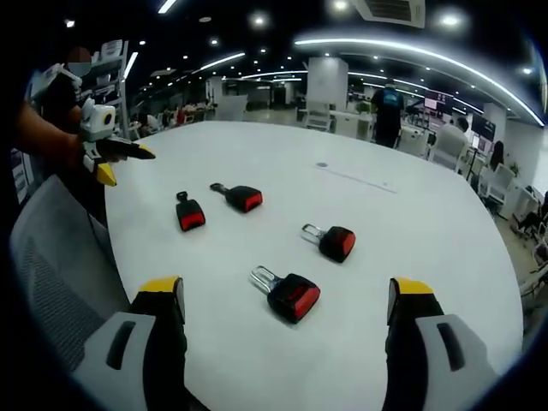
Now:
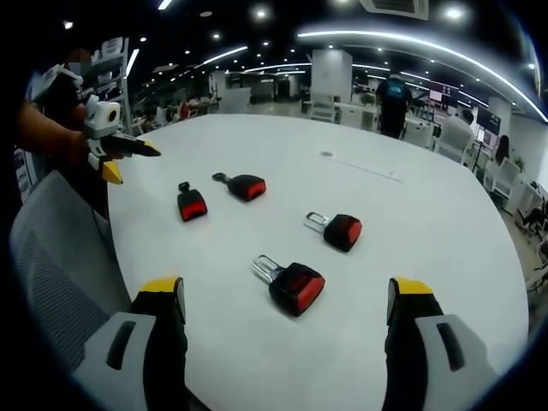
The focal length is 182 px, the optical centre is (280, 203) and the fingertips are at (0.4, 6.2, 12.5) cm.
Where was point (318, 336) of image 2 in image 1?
[315, 343]
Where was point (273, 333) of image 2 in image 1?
[271, 340]
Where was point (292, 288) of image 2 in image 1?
[289, 297]
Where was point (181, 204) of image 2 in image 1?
[179, 214]
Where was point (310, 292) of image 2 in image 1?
[306, 301]
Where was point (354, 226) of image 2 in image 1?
[349, 238]
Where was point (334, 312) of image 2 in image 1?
[329, 321]
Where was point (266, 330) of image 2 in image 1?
[264, 337]
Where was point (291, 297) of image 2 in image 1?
[288, 306]
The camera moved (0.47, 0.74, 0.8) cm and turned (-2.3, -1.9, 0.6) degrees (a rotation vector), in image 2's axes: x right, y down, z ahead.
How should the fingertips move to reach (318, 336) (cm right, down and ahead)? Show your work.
In image 1: (315, 343)
Lens distortion: too large to triangulate
Depth ≈ 14.5 cm
Right of the camera ≈ 4.0 cm
Down from the camera ≈ 13.6 cm
Offset = (right, down, depth) - fingertips = (4.0, 13.6, 14.5) - (0.4, 6.2, 12.5) = (3.6, 7.4, 2.0) cm
Between the fingers? no
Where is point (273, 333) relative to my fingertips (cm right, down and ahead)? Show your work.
In image 1: (271, 340)
Lens distortion: too large to triangulate
Depth ≈ 15.0 cm
Right of the camera ≈ -0.7 cm
Down from the camera ≈ 13.2 cm
Offset = (right, down, depth) - fingertips = (-0.7, 13.2, 15.0) - (0.4, 6.2, 12.5) = (-1.1, 7.0, 2.5) cm
Between the fingers? no
